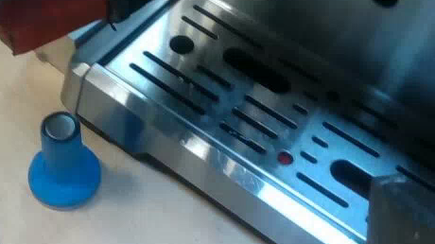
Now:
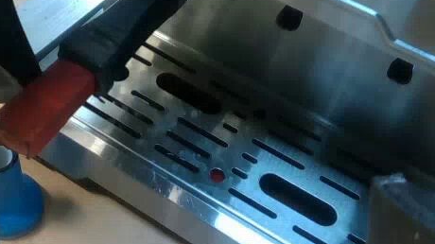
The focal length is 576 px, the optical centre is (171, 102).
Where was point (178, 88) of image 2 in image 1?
[245, 64]
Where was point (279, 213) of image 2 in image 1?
[351, 202]
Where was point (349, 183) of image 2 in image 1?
[427, 174]
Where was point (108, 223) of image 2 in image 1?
[166, 200]
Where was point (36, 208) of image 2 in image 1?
[94, 182]
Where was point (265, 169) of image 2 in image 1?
[336, 155]
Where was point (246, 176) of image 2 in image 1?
[316, 161]
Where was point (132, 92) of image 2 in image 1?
[198, 66]
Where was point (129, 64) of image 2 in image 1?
[194, 37]
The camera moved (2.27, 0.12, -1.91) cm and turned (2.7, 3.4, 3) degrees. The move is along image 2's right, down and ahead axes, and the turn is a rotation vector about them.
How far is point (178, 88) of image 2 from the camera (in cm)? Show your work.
Same point in image 1: (245, 64)
Lens distortion: small
With the camera's turn undone = (245, 64) rotated by (-2.7, -3.4, -3) degrees = (209, 88)
Shift in x = 209 - 178 = 31 px
Pixels from centre = 209 - 171 = 38 px
Depth = (focal length * move right - pixels from centre * move ahead) / shift = (576 * 2.27 - 38 * (-1.91)) / 31 = (1307.52 - (-72.58)) / 31 = 1380.1 / 31 = 44.5 cm
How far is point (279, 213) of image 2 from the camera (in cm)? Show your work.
Same point in image 1: (351, 202)
Lens distortion: small
With the camera's turn undone = (351, 202) rotated by (-2.7, -3.4, -3) degrees = (321, 220)
Shift in x = 321 - 279 = 42 px
Pixels from centre = 321 - 171 = 150 px
Depth = (focal length * move right - pixels from centre * move ahead) / shift = (576 * 2.27 - 150 * (-1.91)) / 42 = (1307.52 - (-286.5)) / 42 = 1594.02 / 42 = 38.0 cm
